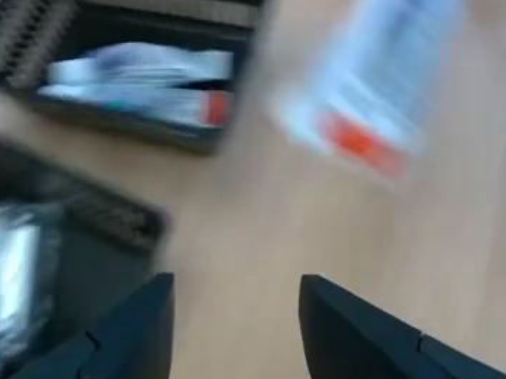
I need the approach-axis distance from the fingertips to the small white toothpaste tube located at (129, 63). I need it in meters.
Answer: 0.19
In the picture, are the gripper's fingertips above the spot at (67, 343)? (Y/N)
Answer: Y
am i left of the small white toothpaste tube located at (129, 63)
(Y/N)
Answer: N
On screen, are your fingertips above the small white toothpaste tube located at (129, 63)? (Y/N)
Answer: N
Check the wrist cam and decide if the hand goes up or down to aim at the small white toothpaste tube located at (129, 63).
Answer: up
